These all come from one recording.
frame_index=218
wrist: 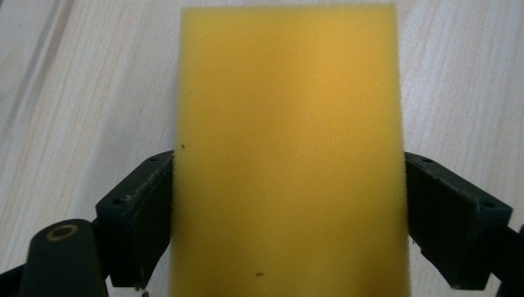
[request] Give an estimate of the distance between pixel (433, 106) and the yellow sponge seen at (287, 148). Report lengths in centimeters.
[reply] Approx. 8.2cm.
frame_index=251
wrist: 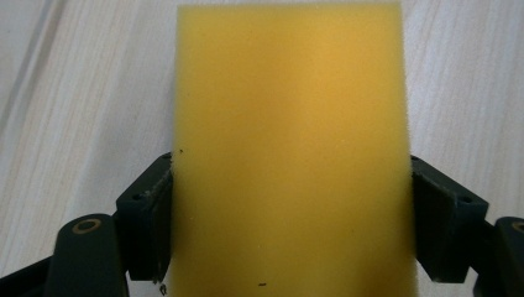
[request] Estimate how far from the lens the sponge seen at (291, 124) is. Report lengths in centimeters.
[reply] Approx. 7.6cm.
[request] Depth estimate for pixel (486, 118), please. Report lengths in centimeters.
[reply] Approx. 11.1cm.
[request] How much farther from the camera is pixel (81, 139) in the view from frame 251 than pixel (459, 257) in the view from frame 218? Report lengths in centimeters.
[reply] 4.8cm.
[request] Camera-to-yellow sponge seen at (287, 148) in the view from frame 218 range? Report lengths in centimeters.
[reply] Approx. 6.9cm.
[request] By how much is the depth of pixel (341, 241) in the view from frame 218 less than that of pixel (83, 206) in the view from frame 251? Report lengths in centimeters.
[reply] 4.6cm.
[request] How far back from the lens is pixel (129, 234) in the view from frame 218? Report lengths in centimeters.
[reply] Approx. 6.3cm.
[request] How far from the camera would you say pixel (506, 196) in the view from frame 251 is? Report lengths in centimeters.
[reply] Approx. 10.8cm.
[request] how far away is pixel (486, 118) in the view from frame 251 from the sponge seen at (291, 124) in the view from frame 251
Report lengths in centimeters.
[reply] Approx. 9.3cm.
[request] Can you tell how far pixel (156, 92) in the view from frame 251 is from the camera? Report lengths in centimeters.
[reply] Approx. 11.7cm.
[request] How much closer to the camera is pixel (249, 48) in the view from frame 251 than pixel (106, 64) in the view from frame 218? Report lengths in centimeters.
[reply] 4.5cm.
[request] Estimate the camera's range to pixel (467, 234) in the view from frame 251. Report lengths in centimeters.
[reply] Approx. 6.7cm.
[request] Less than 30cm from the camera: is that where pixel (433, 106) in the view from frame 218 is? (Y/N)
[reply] Y.
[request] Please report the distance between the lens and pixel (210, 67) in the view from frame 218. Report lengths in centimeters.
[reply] Approx. 7.3cm.
